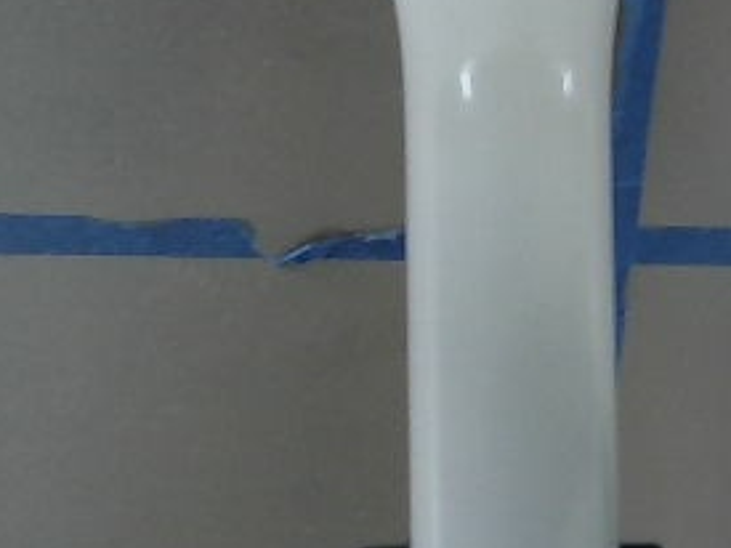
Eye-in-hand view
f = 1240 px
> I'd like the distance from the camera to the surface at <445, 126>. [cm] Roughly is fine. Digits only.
14
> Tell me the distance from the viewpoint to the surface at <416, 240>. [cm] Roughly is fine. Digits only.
15
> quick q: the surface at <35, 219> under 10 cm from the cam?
No
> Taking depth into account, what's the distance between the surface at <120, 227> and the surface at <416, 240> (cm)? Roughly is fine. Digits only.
15
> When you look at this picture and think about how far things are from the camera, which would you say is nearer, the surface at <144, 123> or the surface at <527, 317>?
surface at <527, 317>
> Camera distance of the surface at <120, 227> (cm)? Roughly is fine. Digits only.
28
